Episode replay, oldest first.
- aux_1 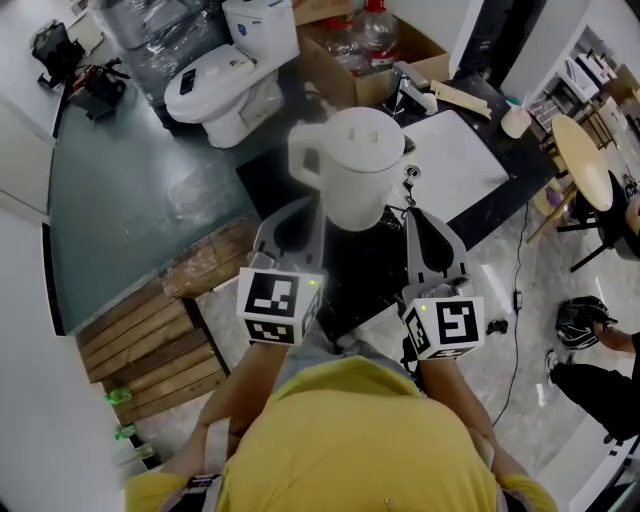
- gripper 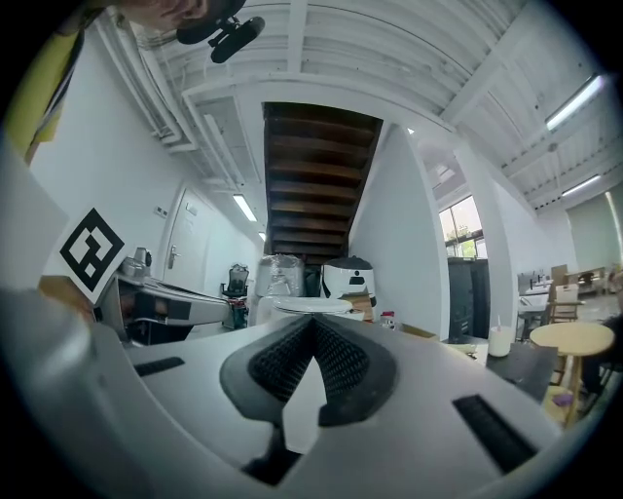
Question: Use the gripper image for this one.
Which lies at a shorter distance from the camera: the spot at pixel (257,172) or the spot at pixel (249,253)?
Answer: spot at pixel (257,172)

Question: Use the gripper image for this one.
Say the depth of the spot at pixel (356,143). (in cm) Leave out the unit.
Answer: 153

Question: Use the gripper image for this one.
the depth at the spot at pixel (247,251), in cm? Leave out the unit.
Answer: 464

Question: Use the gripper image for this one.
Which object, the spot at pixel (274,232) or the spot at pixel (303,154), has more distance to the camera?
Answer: spot at pixel (274,232)

